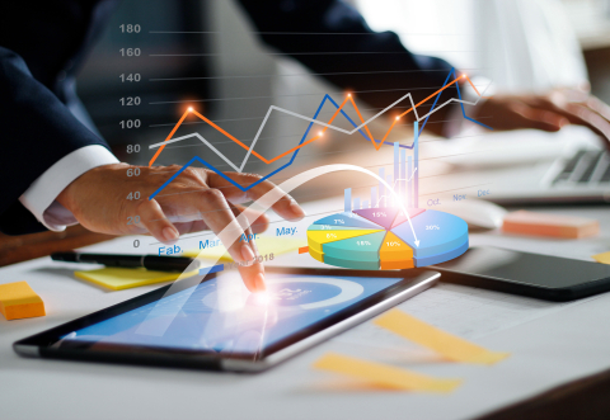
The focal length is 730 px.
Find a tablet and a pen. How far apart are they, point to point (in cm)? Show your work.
Tablet: pixel (230, 317), depth ≈ 49.3 cm
Pen: pixel (127, 260), depth ≈ 63.2 cm
Difference in the image plane ≈ 10.7 cm
Depth difference = 63.2 − 49.3 = 13.9 cm
Total distance = √(difference in the image plane² + depth difference²) = √(10.7² + 13.9²) = 17.5 cm
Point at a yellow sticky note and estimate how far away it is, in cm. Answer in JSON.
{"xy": [384, 374], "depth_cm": 41.6}
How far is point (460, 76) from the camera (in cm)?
67.0
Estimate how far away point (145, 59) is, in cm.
50.9
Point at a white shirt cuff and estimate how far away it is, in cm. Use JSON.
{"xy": [59, 183], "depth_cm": 62.0}
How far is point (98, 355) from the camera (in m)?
0.448
